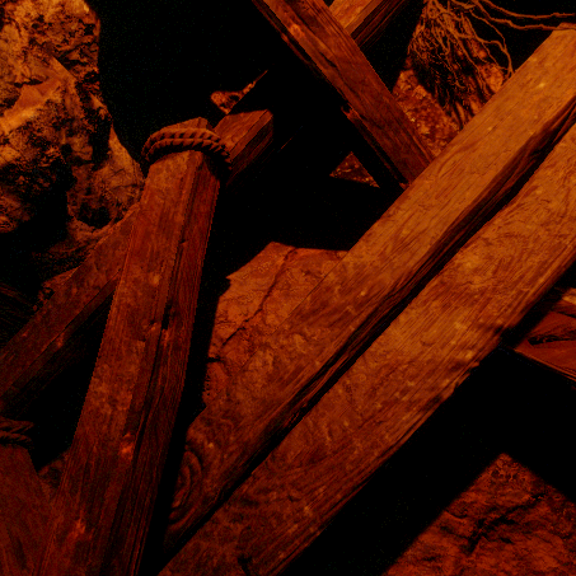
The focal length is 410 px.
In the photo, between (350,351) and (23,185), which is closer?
(350,351)

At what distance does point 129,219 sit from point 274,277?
2.05 feet

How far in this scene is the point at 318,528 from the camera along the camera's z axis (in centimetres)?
103

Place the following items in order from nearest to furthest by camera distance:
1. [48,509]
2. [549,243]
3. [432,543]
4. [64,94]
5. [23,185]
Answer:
[549,243] < [432,543] < [48,509] < [23,185] < [64,94]

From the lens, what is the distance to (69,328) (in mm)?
1417

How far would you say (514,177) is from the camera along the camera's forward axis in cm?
125

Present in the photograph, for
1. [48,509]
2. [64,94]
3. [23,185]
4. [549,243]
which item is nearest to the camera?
[549,243]

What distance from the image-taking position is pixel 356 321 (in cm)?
121

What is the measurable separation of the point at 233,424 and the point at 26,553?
0.69m

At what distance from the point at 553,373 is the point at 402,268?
0.48 meters

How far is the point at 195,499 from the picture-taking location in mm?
1168

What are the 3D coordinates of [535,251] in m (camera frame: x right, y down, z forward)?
(0.67, -0.10, 1.11)

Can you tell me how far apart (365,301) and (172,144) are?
2.52 ft

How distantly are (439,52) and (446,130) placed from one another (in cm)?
31

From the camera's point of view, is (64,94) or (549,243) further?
(64,94)

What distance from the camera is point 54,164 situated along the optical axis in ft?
4.97

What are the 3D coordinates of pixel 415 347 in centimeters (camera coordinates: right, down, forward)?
(35, 17, 112)

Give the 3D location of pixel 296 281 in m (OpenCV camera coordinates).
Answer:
(0.04, -0.02, 1.74)

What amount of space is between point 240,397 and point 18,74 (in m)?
1.28

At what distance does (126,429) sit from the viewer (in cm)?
95

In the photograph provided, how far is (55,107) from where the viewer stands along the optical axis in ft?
4.84

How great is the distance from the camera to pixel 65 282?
151 cm

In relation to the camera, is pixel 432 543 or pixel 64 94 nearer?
pixel 432 543
